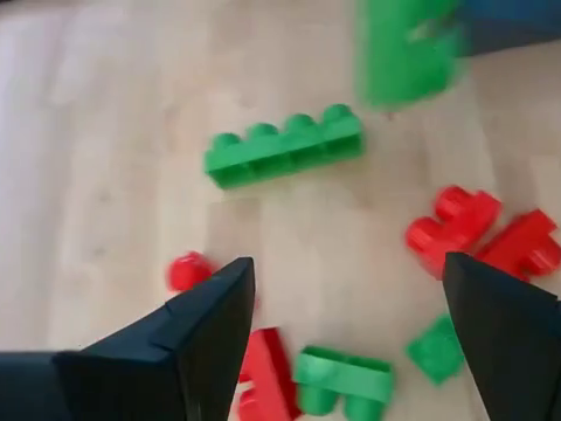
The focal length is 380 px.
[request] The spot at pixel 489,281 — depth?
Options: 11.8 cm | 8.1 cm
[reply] 8.1 cm
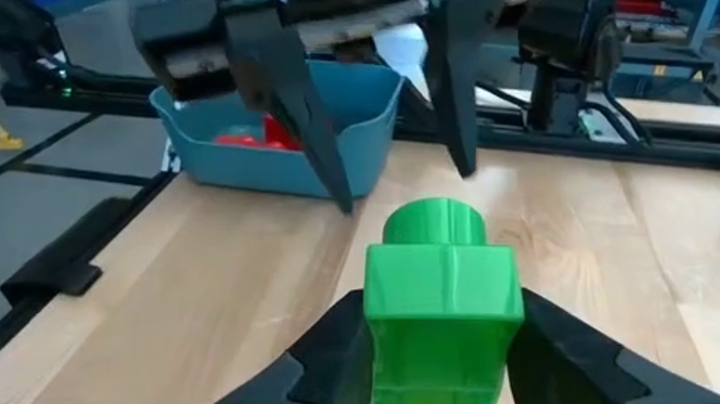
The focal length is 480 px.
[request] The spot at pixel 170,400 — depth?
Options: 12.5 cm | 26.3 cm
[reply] 26.3 cm
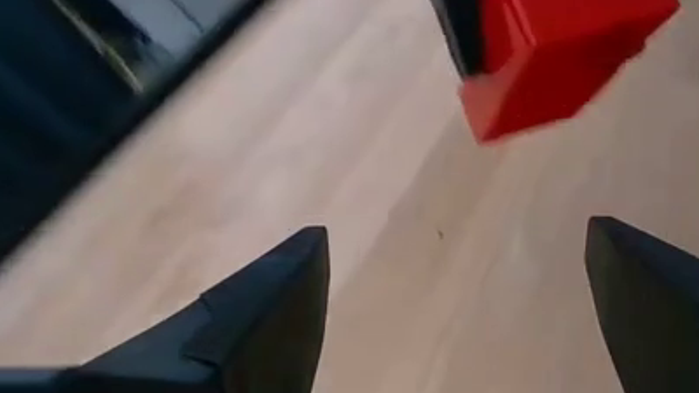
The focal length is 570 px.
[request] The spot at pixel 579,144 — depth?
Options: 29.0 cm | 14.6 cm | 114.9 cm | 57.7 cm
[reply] 29.0 cm
